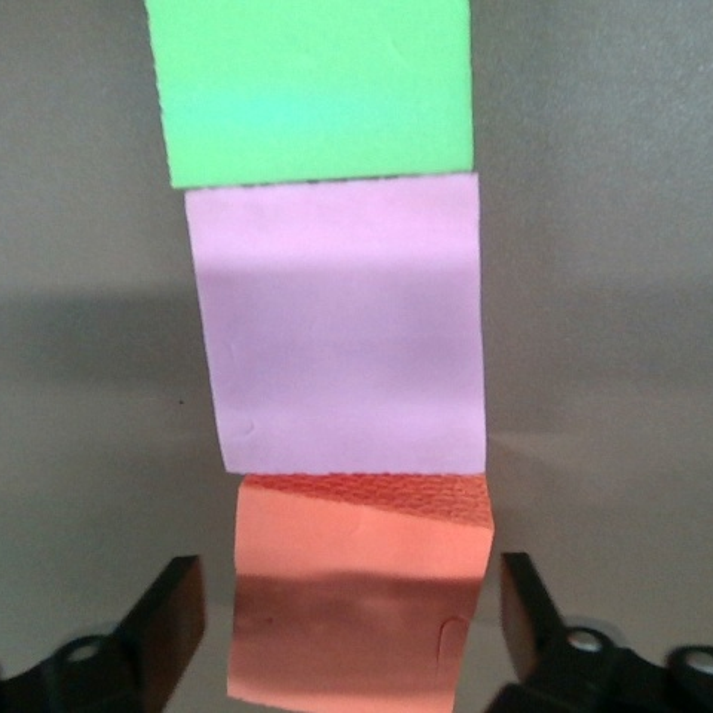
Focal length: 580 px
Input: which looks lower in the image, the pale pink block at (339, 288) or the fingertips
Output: The fingertips.
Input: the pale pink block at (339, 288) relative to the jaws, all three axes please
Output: 0.0 centimeters left, then 7.9 centimeters up, then 3.5 centimeters back.
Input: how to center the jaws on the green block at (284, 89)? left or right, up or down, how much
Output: 0.9 centimeters left, then 11.6 centimeters up.
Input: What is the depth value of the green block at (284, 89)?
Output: 10.6 centimeters.
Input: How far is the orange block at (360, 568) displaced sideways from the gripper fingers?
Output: 0.3 centimeters right.
